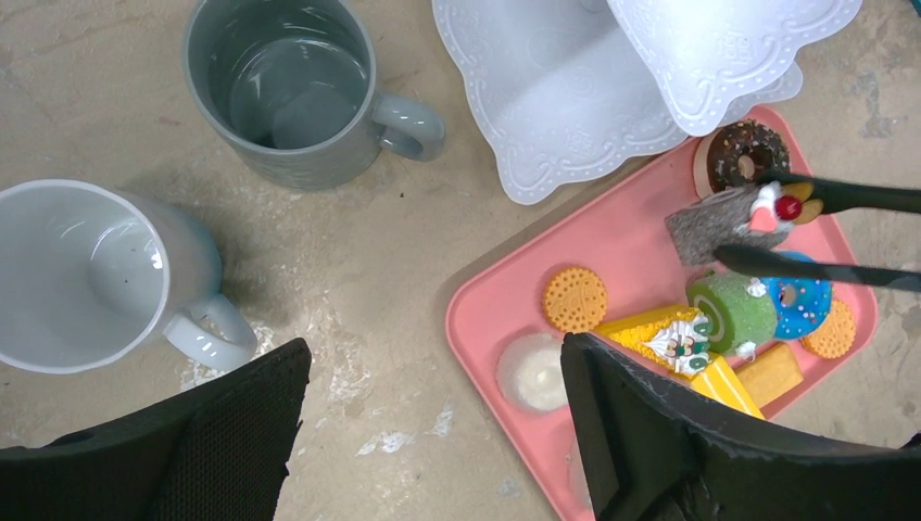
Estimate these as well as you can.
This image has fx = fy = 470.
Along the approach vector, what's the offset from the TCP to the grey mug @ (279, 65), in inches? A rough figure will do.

8in

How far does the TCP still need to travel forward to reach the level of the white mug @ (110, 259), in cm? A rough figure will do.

11cm

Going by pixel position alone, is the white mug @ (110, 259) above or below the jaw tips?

above

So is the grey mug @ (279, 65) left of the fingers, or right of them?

left

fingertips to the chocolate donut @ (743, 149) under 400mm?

yes

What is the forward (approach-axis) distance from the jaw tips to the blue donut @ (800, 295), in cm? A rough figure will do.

13cm

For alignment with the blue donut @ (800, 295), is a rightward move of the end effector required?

yes

